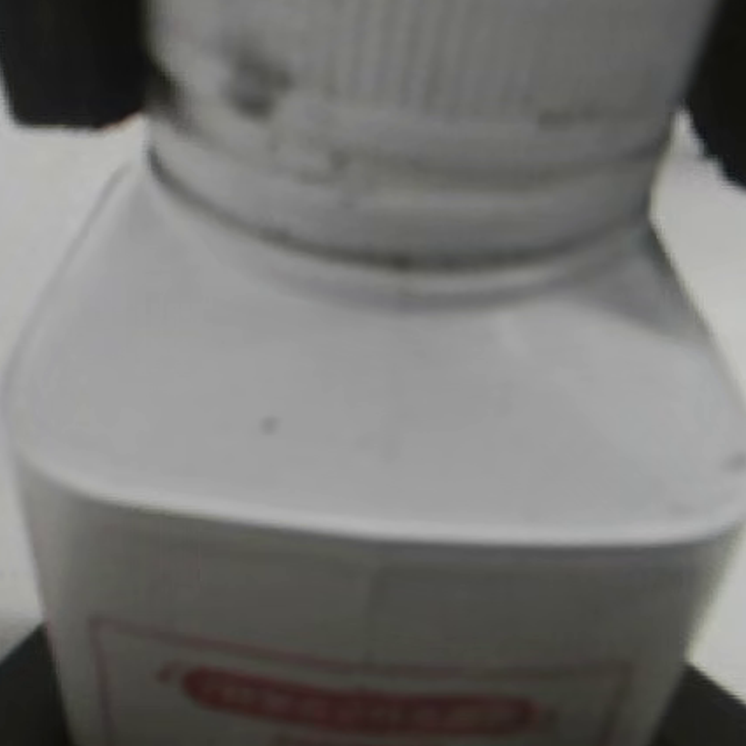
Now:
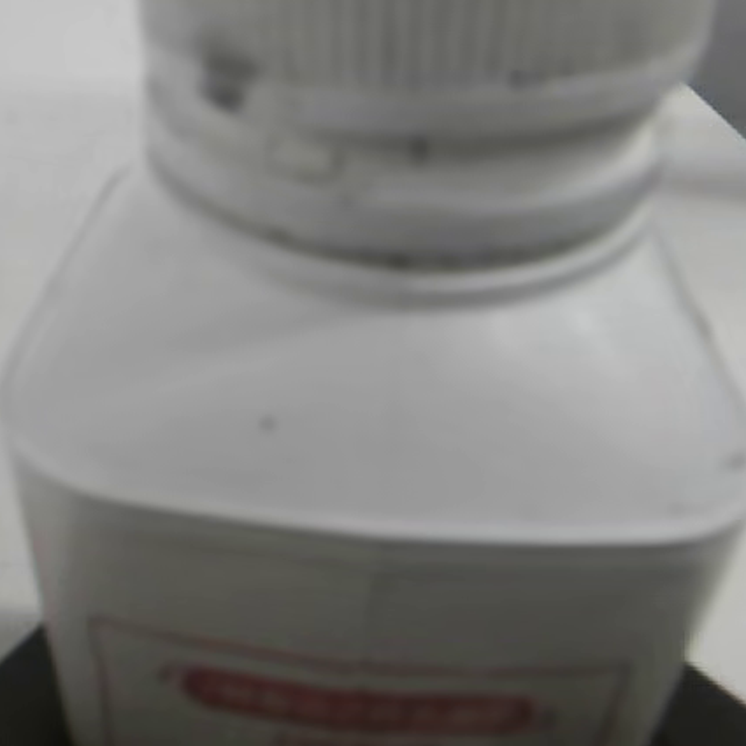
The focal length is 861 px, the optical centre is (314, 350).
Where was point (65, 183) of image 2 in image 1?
[53, 190]
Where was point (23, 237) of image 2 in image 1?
[12, 246]
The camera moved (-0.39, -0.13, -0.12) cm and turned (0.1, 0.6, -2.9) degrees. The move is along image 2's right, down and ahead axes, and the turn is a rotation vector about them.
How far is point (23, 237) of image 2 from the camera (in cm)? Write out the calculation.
In image 1: (12, 246)
Lens distortion: small
Corrected for the turn = (12, 246) rotated by (-0.1, -0.6, 2.9) degrees = (8, 232)
Parallax in x = 8 − 23 = -15 px
Pixels from centre = 8 − 314 = -306 px
Depth = (focal length × move right − pixels from centre × move ahead) ÷ parallax = (861 × (-0.39) − (-306) × (-0.12)) ÷ (-15) = (-335.79 − 36.72) ÷ (-15) = -372.51 ÷ (-15) = 24.8 cm
